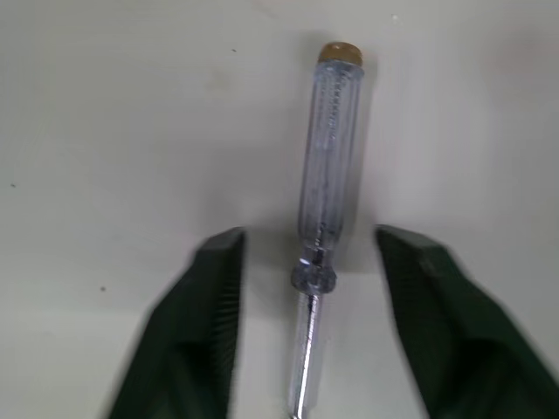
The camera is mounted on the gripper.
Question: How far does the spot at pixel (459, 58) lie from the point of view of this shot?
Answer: 9.8 centimetres

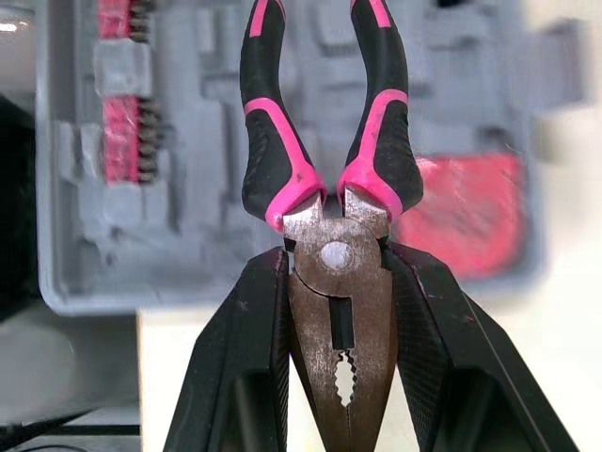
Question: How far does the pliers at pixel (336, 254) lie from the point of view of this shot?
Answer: 8.5 centimetres

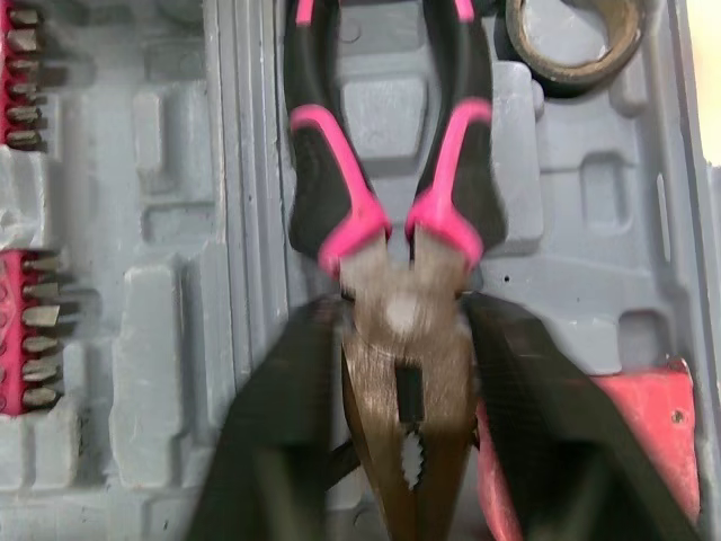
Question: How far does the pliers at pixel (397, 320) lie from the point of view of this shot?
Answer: 8.9 centimetres

